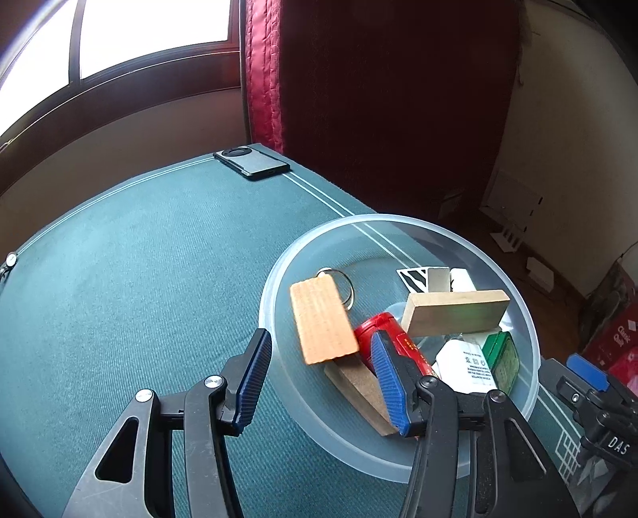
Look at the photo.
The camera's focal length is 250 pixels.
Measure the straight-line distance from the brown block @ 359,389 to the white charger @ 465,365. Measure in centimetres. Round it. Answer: 6 cm
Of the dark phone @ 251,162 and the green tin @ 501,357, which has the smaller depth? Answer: the green tin
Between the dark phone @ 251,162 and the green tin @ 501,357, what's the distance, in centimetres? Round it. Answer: 41 cm
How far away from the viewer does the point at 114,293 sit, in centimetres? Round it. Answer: 17 cm
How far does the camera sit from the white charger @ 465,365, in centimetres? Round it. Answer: 11 cm
